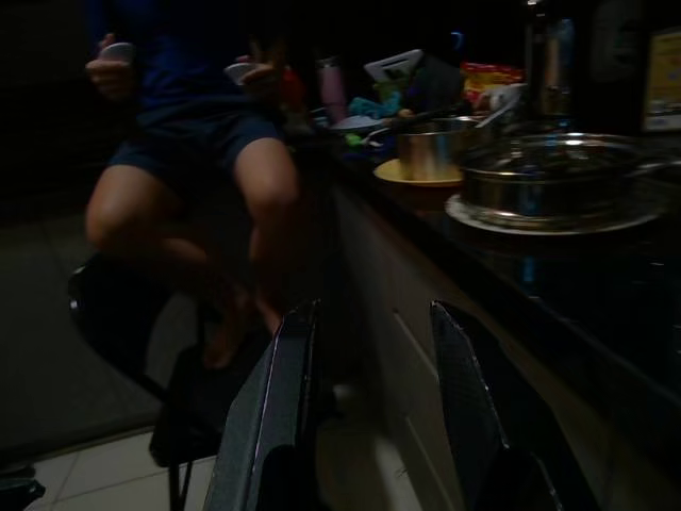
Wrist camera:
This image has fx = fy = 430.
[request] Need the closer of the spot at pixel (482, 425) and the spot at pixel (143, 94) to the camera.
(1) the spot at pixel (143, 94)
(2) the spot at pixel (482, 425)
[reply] (2) the spot at pixel (482, 425)
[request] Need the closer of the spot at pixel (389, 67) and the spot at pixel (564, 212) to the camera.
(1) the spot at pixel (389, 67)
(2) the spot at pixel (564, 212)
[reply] (2) the spot at pixel (564, 212)
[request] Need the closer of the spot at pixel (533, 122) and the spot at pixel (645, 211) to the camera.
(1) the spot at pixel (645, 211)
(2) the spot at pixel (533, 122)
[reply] (1) the spot at pixel (645, 211)
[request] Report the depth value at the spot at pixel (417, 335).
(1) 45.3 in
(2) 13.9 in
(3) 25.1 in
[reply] (3) 25.1 in
